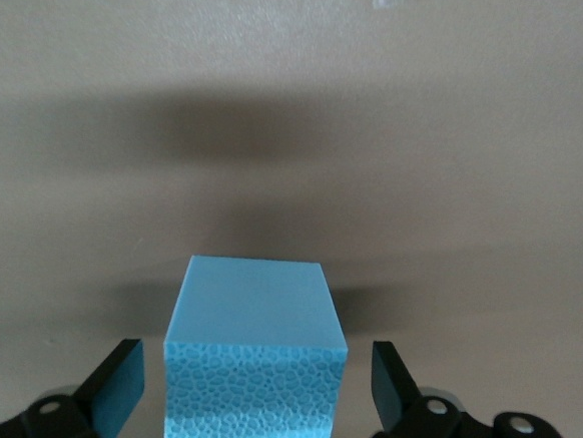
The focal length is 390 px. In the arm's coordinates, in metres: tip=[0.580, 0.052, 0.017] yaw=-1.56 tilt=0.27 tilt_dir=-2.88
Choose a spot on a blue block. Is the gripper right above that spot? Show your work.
Blue block: at (256, 348)
Going straight down, the gripper lands at: (259, 348)
Offset right in the picture: about 0.000 m
Offset up in the picture: about 0.027 m
Picture right, in the arm's axes = (cos(yaw), sin(yaw)) = (cos(-1.56), sin(-1.56)) = (0.011, -1.000)
Picture up, in the arm's axes = (-sin(yaw), cos(yaw)) = (1.000, 0.011)
Move = offset right * picture right + offset up * picture up = 0.000 * (0.011, -1.000) + 0.027 * (1.000, 0.011) = (0.027, 0.000) m
Target = tip + move = (0.580, 0.052) + (0.027, 0.000) = (0.607, 0.052) m
Distance to move = sqrt(0.027^2 + 0.000^2) = 0.027 m
Lined up (within 0.02 m)? 0.027 >= 0.02, so no
